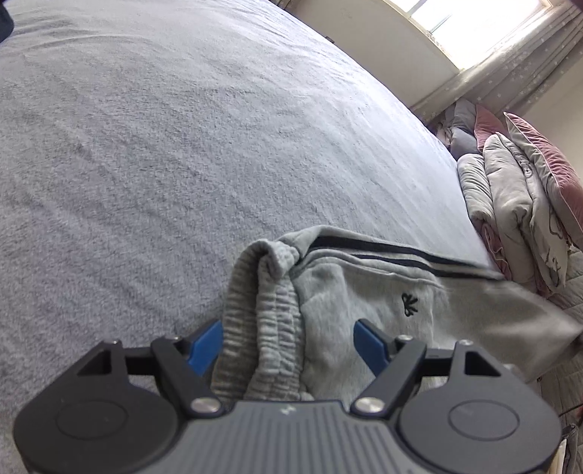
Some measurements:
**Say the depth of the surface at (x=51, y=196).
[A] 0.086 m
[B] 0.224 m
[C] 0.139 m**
[C]

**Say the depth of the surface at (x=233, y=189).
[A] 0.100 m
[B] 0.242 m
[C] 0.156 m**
[B]

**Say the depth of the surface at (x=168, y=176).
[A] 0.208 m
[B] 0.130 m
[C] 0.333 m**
[A]

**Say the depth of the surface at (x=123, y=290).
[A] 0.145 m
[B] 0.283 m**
[A]

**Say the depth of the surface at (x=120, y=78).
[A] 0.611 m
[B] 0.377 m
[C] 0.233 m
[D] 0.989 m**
[C]

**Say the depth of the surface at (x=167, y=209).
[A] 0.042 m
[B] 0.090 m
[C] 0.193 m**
[C]

